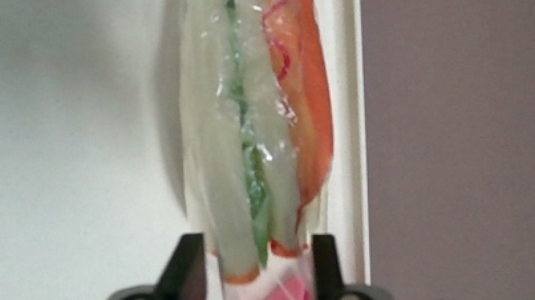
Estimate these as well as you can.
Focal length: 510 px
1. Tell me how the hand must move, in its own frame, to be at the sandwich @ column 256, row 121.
left: 0.3 centimeters, up: 3.8 centimeters and forward: 2.0 centimeters
